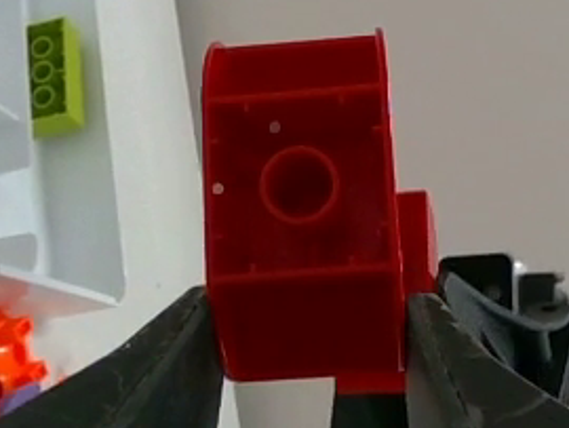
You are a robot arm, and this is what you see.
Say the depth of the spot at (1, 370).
39.6 cm.
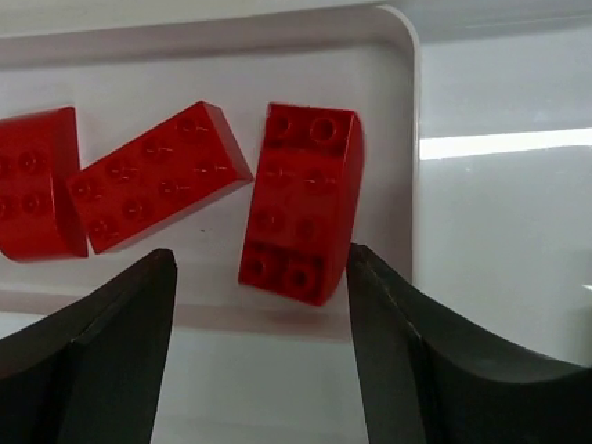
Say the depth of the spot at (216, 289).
21.1 cm.
